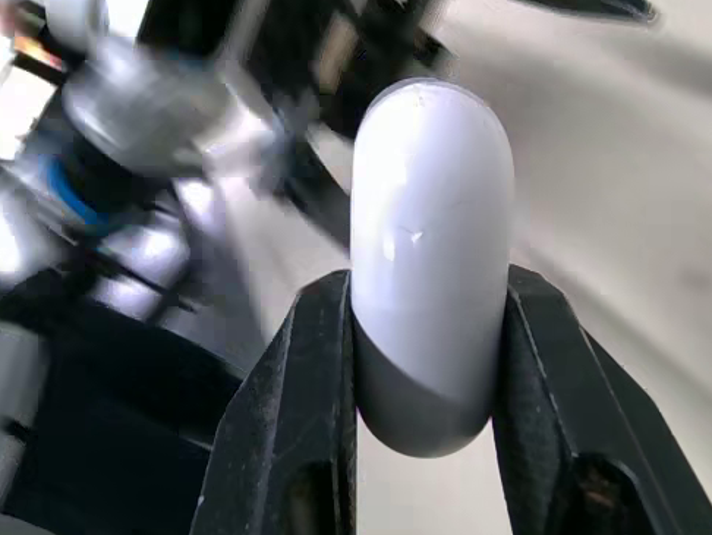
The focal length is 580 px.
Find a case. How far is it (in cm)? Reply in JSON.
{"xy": [427, 239], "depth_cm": 6.8}
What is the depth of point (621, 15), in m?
0.149
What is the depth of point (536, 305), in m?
0.074
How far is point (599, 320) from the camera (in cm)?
19.0
